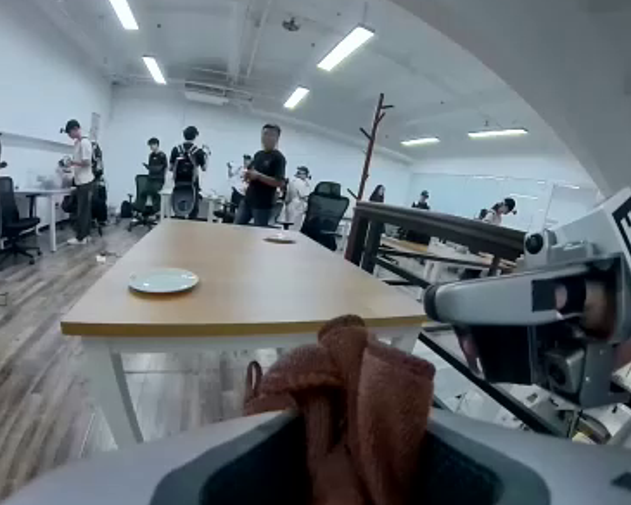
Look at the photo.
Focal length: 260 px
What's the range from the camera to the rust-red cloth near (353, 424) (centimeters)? Roughly 7.8 centimeters.
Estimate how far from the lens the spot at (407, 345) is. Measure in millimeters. I'd say 629 millimeters.
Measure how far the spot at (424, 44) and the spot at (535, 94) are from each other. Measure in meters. Around 2.296 meters.
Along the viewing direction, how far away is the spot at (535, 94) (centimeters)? Roughly 136.5 centimeters from the viewpoint.
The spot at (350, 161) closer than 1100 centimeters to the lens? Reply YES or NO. YES
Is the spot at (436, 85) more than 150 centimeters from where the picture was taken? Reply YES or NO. YES
